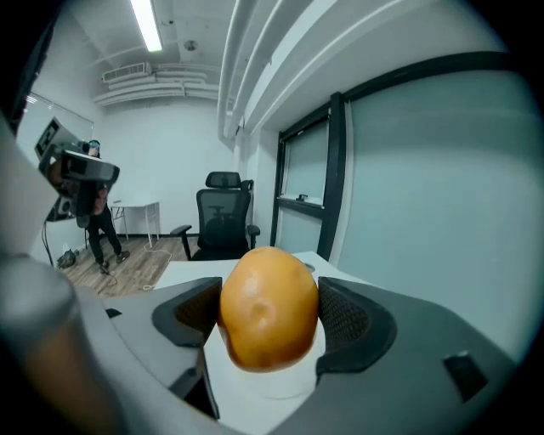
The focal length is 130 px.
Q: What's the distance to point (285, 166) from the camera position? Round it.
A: 165 cm.
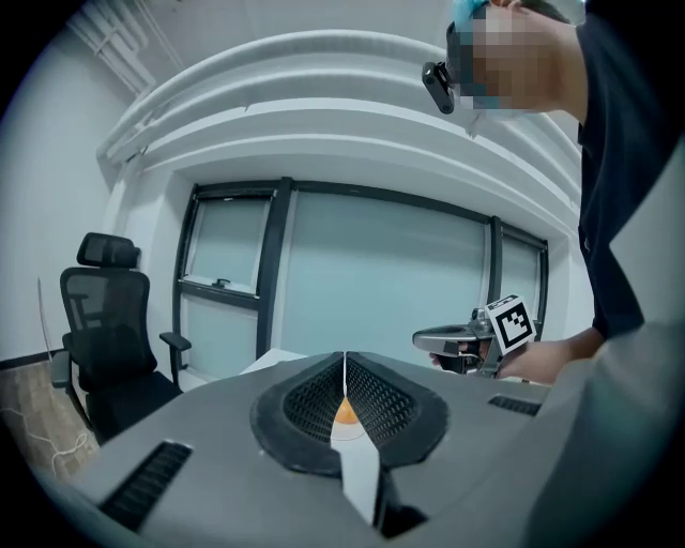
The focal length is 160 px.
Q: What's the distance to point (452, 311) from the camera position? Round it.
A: 112 cm.
